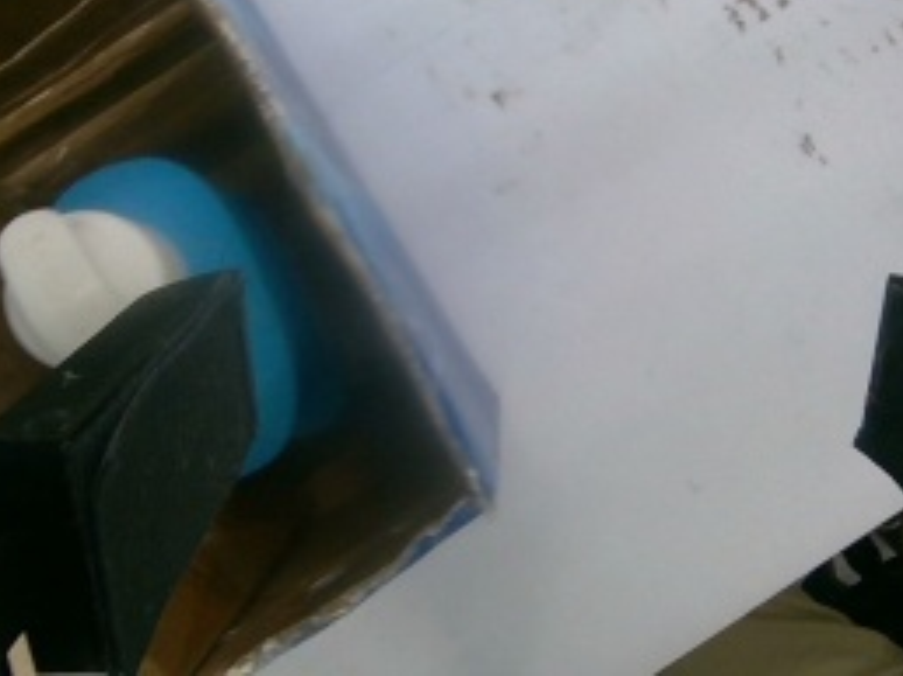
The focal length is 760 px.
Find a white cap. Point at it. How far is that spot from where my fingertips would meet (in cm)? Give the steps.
Where the fingertips would meet: at (548, 306), depth ~ 11.4 cm
White cap: at (78, 260), depth ~ 14.6 cm
Ahead = object depth - fingertip depth = 14.6 - 11.4 = 3.2 cm
Right of the fingertips ~ -8.8 cm
Down from the fingertips ~ -0.7 cm
Total distance = sqrt(ahead**2 + right**2 + down**2) = sqrt(3.2**2 + (-8.8)**2 + (-0.7)**2) = 9.4 cm
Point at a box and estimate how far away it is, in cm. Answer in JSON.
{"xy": [1, 33], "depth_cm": 31.4}
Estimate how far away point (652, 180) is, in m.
0.35
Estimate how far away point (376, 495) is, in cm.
30.9
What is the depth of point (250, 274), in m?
0.18
